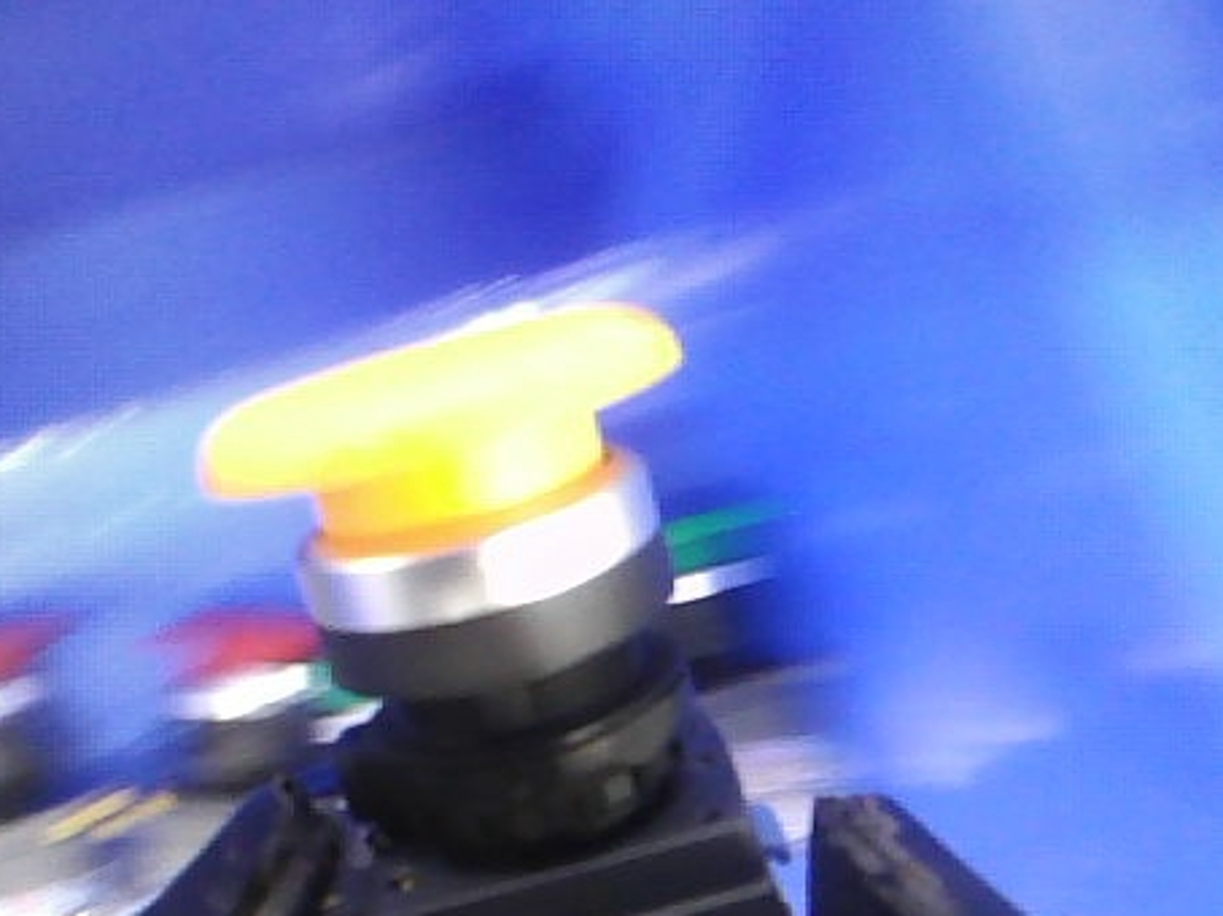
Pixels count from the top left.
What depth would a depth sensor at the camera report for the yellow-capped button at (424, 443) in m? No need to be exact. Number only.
0.09
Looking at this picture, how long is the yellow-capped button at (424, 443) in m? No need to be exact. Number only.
0.04
